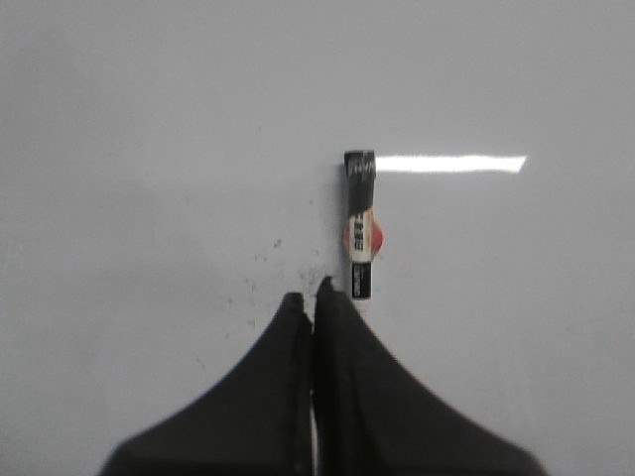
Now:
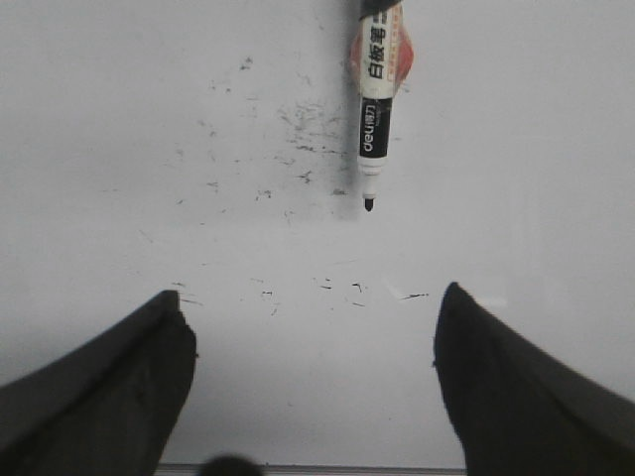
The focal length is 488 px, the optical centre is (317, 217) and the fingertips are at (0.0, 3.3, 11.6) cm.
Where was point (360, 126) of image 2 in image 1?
[351, 279]
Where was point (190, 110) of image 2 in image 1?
[240, 273]
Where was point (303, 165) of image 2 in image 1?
[314, 306]
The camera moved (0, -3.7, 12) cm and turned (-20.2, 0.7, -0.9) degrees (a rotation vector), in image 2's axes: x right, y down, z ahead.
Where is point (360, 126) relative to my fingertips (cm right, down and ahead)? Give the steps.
Same point in image 1: (351, 279)
Lens distortion: small
With the camera's turn undone = (351, 279) rotated by (20.2, -0.7, 0.9) degrees = (346, 105)
Parallax in y = 105 − 126 = -21 px
Pixels from centre = 105 − 217 = -112 px
Depth = (focal length × move down − pixels from centre × move ahead) / parallax = (488 × (-3.7) − (-112) × 12) / (-21) = (-1805.6 − (-1344)) / (-21) = -461.6 / (-21) = 22.0 cm
Right of the camera = (x − centre x) × depth / focal length = (360 − 317) × 22.0 / 488 = 1.9 cm
Down from the camera = (y − centre y) × depth / focal length = (126 − 217) × 22.0 / 488 = -4.1 cm
Offset = (right, down, depth) − fingertips = (1.9, -4.1, 22.0) − (0.0, 3.3, 11.6) = (1.9, -7.4, 10.4) cm
Would the fingertips close on that exact spot? no
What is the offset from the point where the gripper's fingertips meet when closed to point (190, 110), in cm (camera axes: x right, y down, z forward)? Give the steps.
Same point in image 1: (240, 273)
Lens distortion: small
With the camera's turn undone = (240, 273) rotated by (20.2, -0.7, 0.9) degrees = (232, 97)
Parallax in x = 232 − 190 = 42 px
Pixels from centre = 232 − 317 = -85 px
Depth = (focal length × move right − pixels from centre × move ahead) / parallax = (488 × 0 − (-85) × 12) / 42 = (0 − (-1020)) / 42 = 1020 / 42 = 24.3 cm
Right of the camera = (x − centre x) × depth / focal length = (190 − 317) × 24.3 / 488 = -6.3 cm
Down from the camera = (y − centre y) × depth / focal length = (110 − 217) × 24.3 / 488 = -5.3 cm
Offset = (right, down, depth) − fingertips = (-6.3, -5.3, 24.3) − (0.0, 3.3, 11.6) = (-6.3, -8.6, 12.7) cm
Would the fingertips close on that exact spot? no
